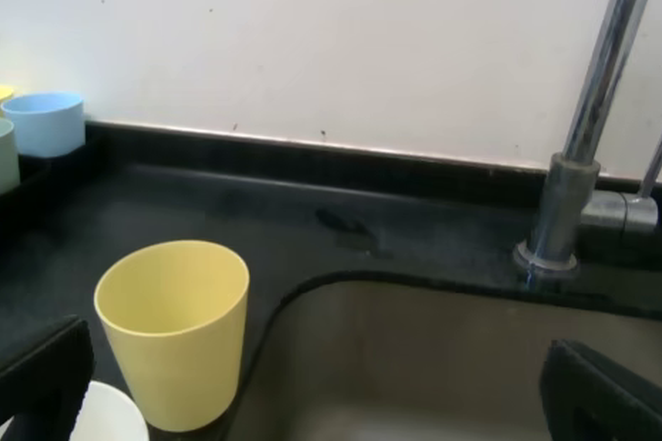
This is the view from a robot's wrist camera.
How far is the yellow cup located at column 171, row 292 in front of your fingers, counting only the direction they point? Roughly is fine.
approximately 14 centimeters
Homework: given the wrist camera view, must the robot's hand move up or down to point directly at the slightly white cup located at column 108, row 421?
down
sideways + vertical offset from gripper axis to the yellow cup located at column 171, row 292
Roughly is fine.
9 centimeters left; 11 centimeters down
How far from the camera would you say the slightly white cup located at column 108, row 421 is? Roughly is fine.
approximately 25 centimeters
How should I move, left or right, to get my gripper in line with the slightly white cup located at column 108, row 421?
left
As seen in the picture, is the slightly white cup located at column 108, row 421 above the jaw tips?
no
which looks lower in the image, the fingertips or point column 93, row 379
point column 93, row 379
